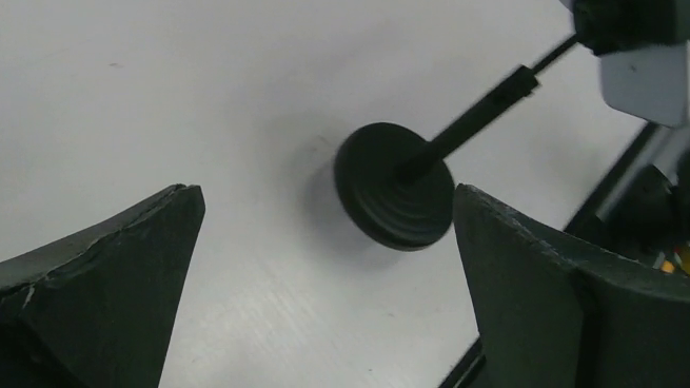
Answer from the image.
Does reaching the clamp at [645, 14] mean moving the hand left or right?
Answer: Right.
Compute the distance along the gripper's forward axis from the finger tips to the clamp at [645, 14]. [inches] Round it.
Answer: About 4 inches.
